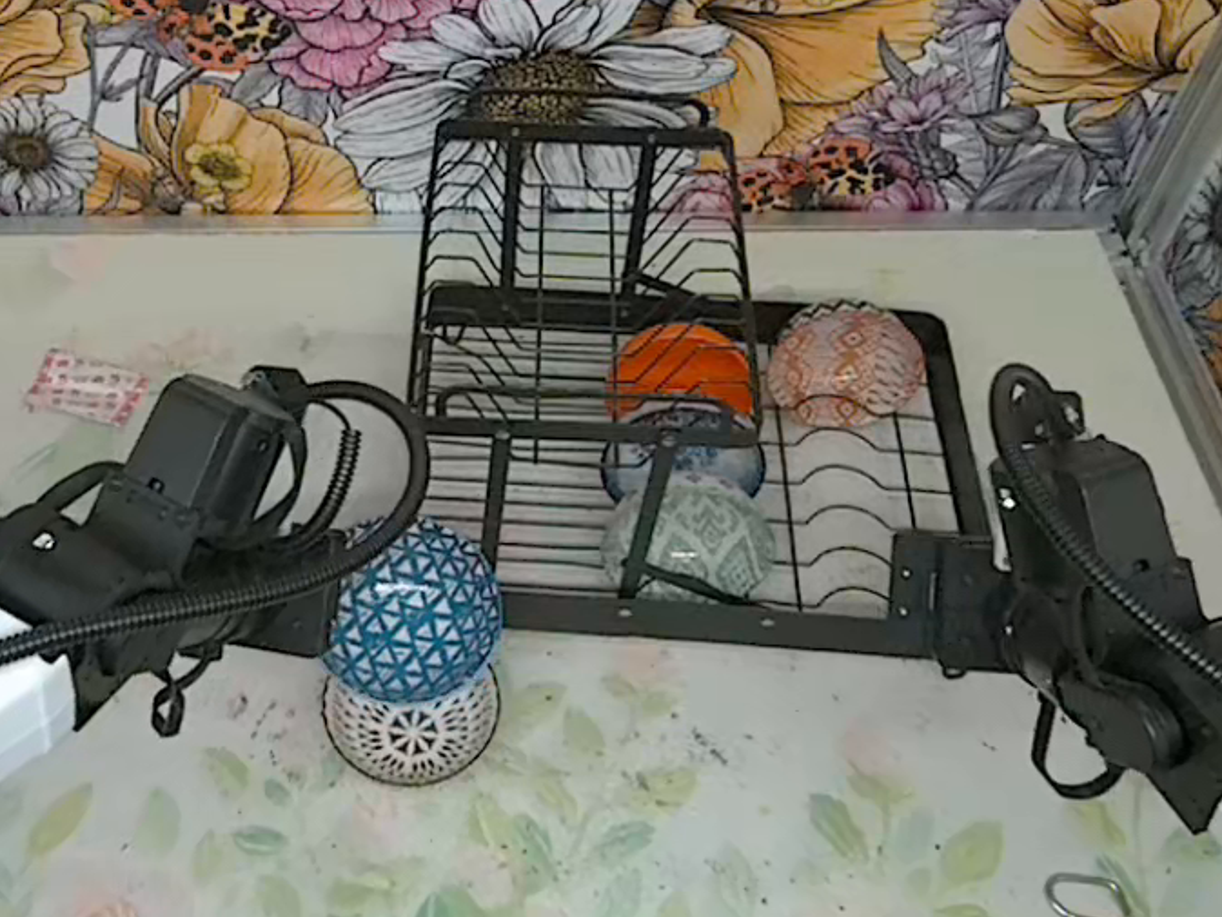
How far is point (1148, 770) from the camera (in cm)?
54.6
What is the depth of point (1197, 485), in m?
1.077
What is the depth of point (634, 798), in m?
0.907
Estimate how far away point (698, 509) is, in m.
0.987
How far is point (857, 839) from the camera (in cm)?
88.8
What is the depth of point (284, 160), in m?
1.229
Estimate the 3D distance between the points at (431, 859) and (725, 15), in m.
0.684
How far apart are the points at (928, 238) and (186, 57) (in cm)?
68.0
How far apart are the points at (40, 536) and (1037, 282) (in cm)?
96.5
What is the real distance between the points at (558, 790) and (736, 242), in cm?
37.6
